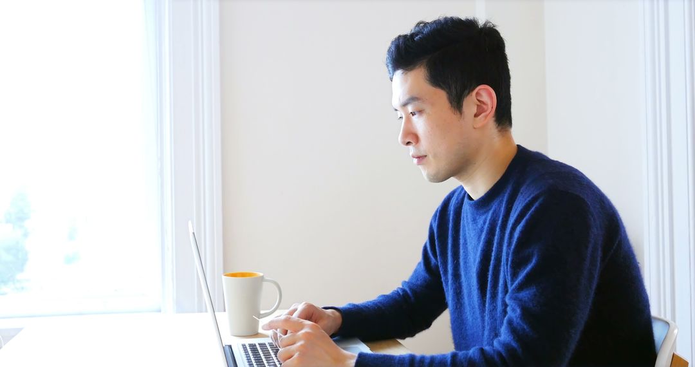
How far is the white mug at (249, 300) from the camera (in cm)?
122.7
